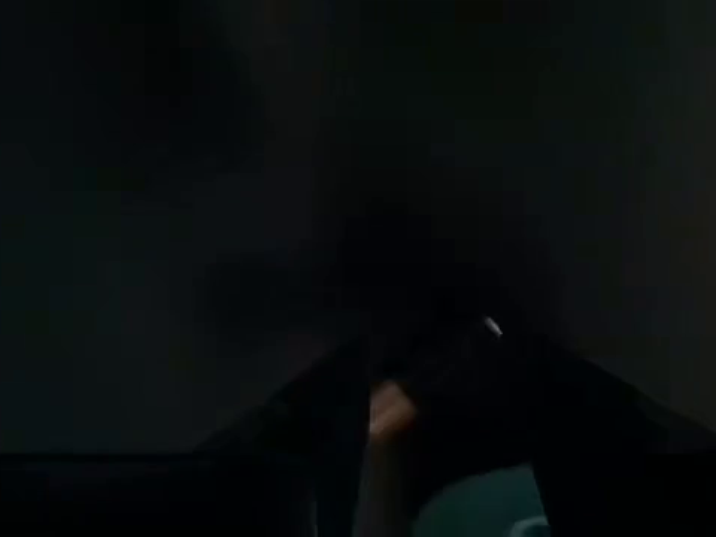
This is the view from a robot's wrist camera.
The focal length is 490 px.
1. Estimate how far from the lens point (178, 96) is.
It's roughly 14.3 centimeters from the lens.
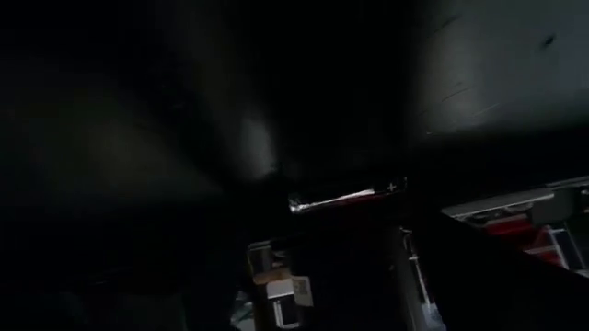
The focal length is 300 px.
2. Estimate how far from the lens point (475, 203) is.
It's roughly 12.4 centimeters from the lens.
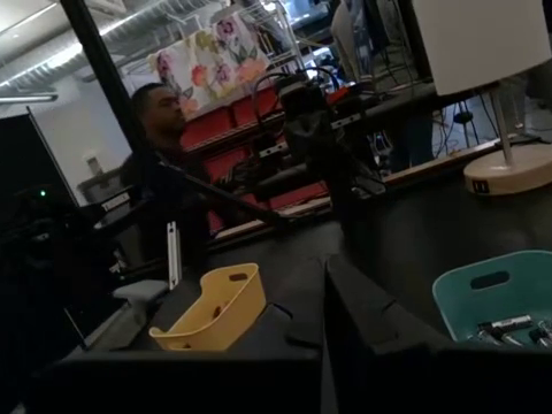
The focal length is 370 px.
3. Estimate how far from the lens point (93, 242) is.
It's roughly 89.1 centimeters from the lens.
